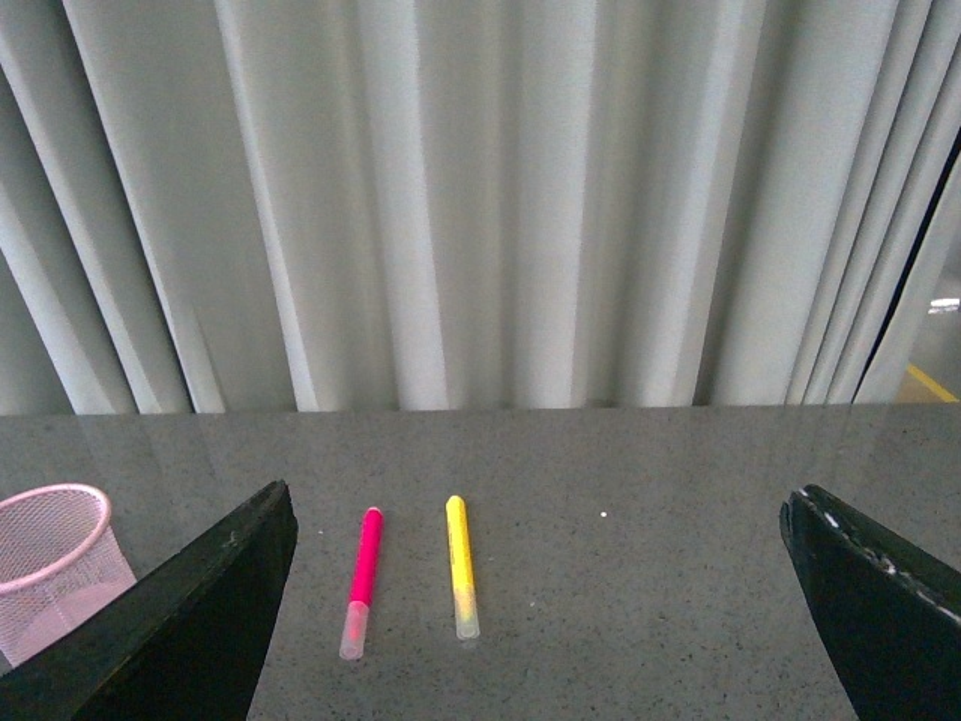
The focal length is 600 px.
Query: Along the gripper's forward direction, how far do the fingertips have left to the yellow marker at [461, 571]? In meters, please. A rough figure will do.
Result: Roughly 0.24 m.
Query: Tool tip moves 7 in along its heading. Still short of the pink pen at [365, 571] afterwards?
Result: Yes.
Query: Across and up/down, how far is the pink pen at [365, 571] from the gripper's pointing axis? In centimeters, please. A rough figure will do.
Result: 10 cm left and 29 cm down.
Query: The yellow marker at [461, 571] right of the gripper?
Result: No.
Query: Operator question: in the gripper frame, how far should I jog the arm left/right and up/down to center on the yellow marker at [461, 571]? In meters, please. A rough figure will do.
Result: 0.02 m left and 0.29 m down.
